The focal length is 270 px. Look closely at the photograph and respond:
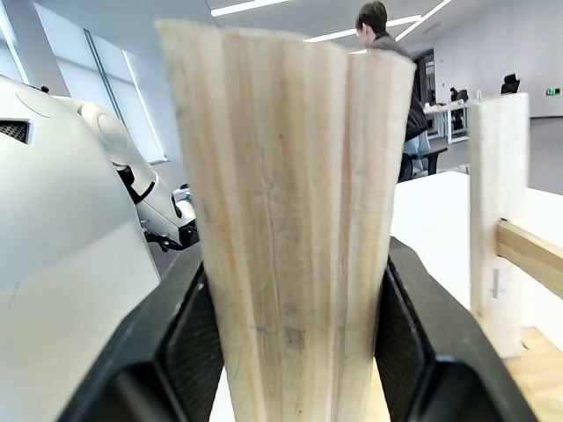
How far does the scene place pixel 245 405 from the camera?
0.277 ft

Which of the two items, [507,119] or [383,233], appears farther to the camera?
[507,119]

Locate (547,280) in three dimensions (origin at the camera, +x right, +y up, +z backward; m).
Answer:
(0.165, -0.037, -0.169)

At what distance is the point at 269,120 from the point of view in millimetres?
54

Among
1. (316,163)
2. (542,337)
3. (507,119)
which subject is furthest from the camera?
(542,337)

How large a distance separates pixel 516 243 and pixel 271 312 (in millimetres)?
207

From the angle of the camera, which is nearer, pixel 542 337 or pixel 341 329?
pixel 341 329

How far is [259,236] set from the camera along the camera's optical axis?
6.0 centimetres

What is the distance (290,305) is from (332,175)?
0.108ft

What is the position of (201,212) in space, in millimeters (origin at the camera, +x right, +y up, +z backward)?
(-20, 3, -61)

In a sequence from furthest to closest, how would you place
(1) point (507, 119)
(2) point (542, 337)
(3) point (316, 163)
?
(2) point (542, 337) → (1) point (507, 119) → (3) point (316, 163)

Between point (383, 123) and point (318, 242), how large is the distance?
0.096 feet

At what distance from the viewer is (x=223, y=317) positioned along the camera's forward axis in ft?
0.228

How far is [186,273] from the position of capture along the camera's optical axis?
68mm

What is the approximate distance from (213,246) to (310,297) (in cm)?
2.6

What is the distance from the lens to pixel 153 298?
62 mm

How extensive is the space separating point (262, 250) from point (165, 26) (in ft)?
0.157

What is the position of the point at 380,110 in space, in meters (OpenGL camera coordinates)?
(0.019, 0.024, -0.056)

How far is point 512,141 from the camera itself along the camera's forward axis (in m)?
0.183

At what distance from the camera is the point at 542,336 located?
25.6 cm

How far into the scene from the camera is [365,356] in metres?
0.077

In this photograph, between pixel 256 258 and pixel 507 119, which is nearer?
pixel 256 258
